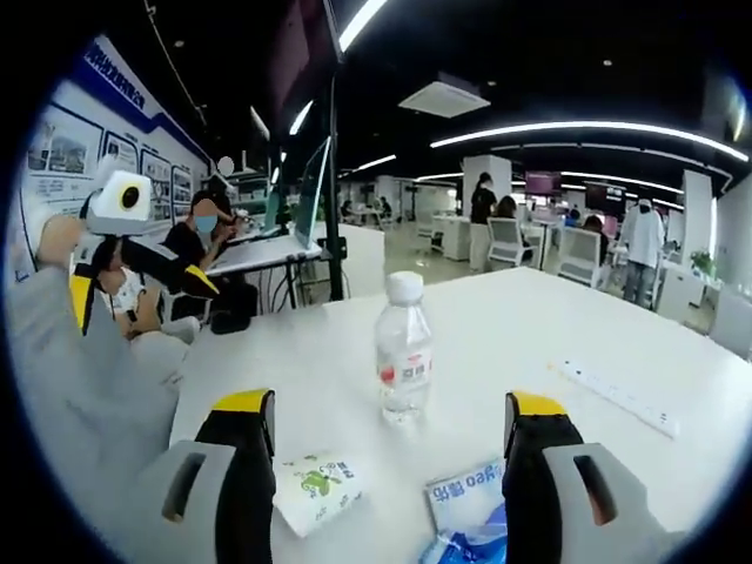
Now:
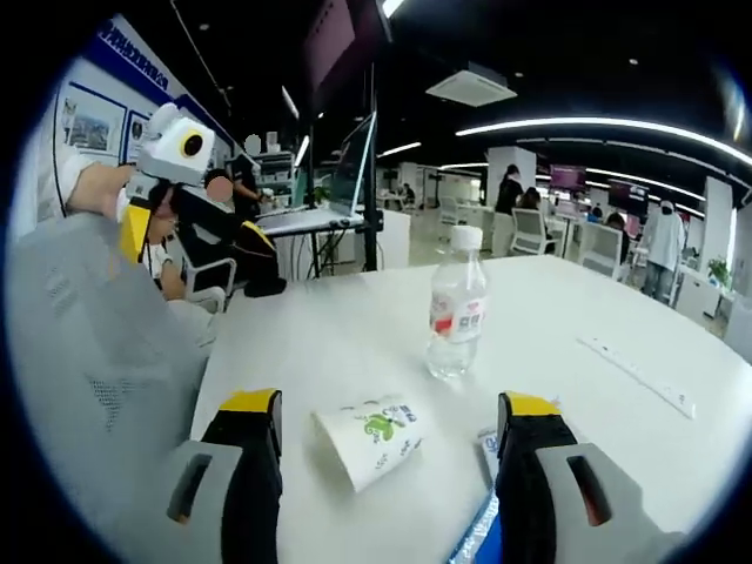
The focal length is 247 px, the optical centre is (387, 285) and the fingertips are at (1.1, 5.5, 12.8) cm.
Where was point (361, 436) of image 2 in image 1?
[298, 492]
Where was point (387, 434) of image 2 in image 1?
[323, 490]
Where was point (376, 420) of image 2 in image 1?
[313, 477]
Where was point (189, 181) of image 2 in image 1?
[133, 232]
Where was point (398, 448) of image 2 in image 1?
[337, 501]
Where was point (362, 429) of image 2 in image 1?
[299, 485]
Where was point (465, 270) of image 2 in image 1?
[406, 323]
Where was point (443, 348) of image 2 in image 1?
[394, 394]
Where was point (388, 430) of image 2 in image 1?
[324, 486]
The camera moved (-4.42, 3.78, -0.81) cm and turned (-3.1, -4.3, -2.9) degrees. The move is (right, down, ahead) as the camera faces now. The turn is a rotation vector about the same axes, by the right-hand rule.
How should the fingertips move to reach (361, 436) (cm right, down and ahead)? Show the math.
Same point in image 1: (298, 492)
Lens distortion: too large to triangulate
Depth: about 14.3 cm
Right of the camera: about -1.8 cm
Down from the camera: about 10.2 cm
Offset = (right, down, depth) - fingertips = (-1.8, 10.2, 14.3) - (1.1, 5.5, 12.8) = (-2.9, 4.7, 1.5) cm
If I closed now, would that point be between the fingertips? no
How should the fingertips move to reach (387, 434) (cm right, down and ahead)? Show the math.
Same point in image 1: (323, 490)
Lens distortion: too large to triangulate
Depth: about 15.1 cm
Right of the camera: about 0.0 cm
Down from the camera: about 10.5 cm
Offset = (right, down, depth) - fingertips = (0.0, 10.5, 15.1) - (1.1, 5.5, 12.8) = (-1.1, 5.0, 2.3) cm
If I closed now, would that point be between the fingertips? no
